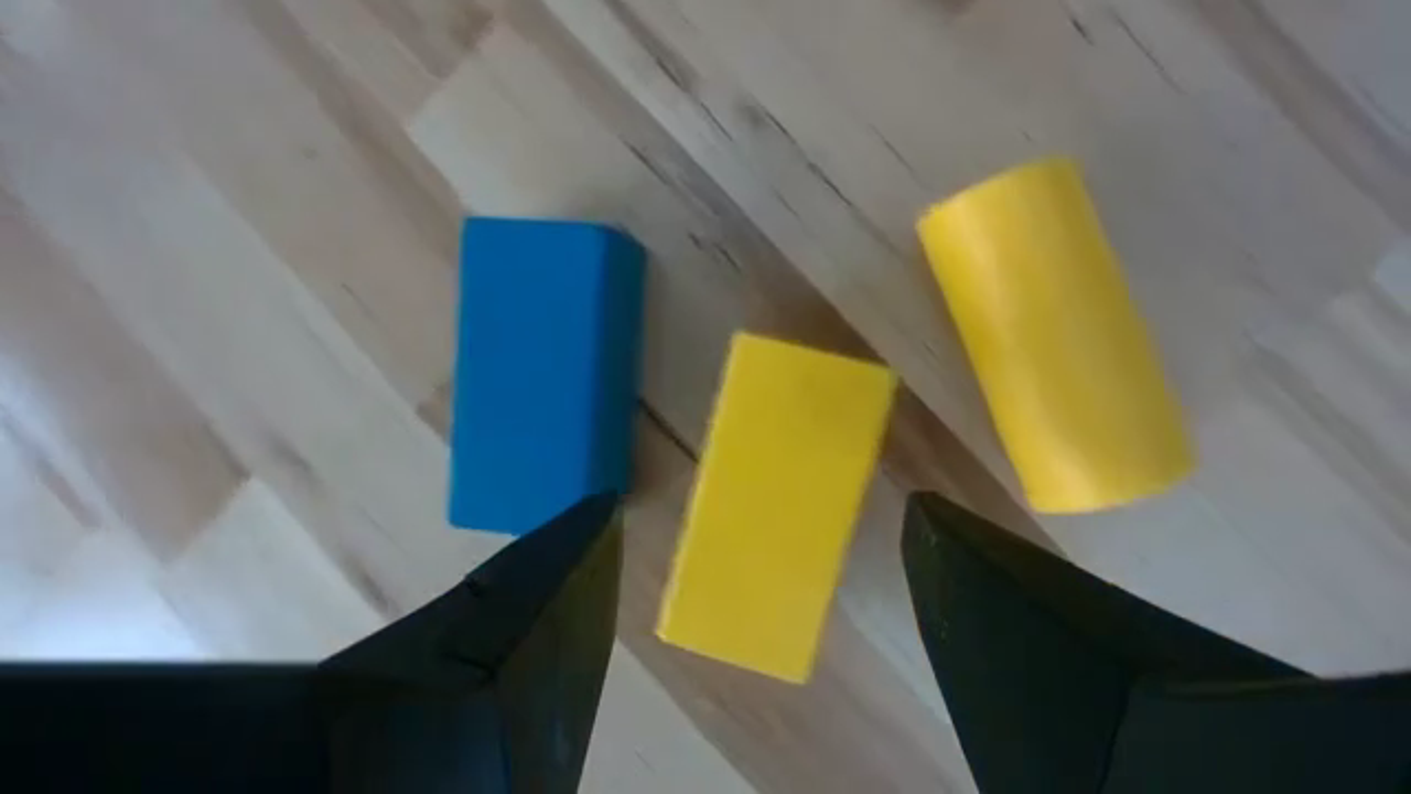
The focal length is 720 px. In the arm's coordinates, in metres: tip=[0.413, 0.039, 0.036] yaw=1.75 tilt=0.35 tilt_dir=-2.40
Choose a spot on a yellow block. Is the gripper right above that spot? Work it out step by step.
Yellow block: pixel (805, 398)
Spot straight below the gripper: (786, 506)
Error right in the image ≈ 0.003 m
Error up in the image ≈ 0.019 m
Image right, in the arm's axes = (cos(yaw), sin(yaw)) = (cos(1.75), sin(1.75)) = (-0.178, 0.984)
Image up, in the arm's axes = (-sin(yaw), cos(yaw)) = (-0.984, -0.178)
Move = error right × image right + error up × image up = 0.003 × (-0.178, 0.984) + 0.019 × (-0.984, -0.178) = (-0.019, 0.000) m
Goal = tip + move = (0.413, 0.039) + (-0.019, 0.000) = (0.394, 0.039) m
Length of the move = √((-0.019)² + 0.000²) = 0.019 m
Lined up (within 0.02 m)? 0.019 < 0.02, so yes
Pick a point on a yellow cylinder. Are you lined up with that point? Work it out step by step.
Yellow cylinder: pixel (1081, 398)
Spot straight below the gripper: (786, 506)
Error right in the image ≈ 0.050 m
Error up in the image ≈ 0.019 m
Image right, in the arm's axes = (cos(yaw), sin(yaw)) = (cos(1.75), sin(1.75)) = (-0.178, 0.984)
Image up, in the arm's axes = (-sin(yaw), cos(yaw)) = (-0.984, -0.178)
Move = error right × image right + error up × image up = 0.050 × (-0.178, 0.984) + 0.019 × (-0.984, -0.178) = (-0.028, 0.046) m
Goal = tip + move = (0.413, 0.039) + (-0.028, 0.046) = (0.385, 0.085) m
Length of the move = √((-0.028)² + 0.046²) = 0.054 m
Lined up (within 0.02 m)? 0.054 ≥ 0.02, so no
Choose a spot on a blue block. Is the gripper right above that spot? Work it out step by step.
Blue block: pixel (552, 272)
Spot straight below the gripper: (786, 506)
Error right in the image ≈ -0.042 m
Error up in the image ≈ 0.041 m
Image right, in the arm's axes = (cos(yaw), sin(yaw)) = (cos(1.75), sin(1.75)) = (-0.178, 0.984)
Image up, in the arm's axes = (-sin(yaw), cos(yaw)) = (-0.984, -0.178)
Move = error right × image right + error up × image up = -0.042 × (-0.178, 0.984) + 0.041 × (-0.984, -0.178) = (-0.033, -0.049) m
Goal = tip + move = (0.413, 0.039) + (-0.033, -0.049) = (0.380, -0.010) m
Length of the move = √((-0.033)² + (-0.049)²) = 0.059 m
Lined up (within 0.02 m)? 0.059 ≥ 0.02, so no
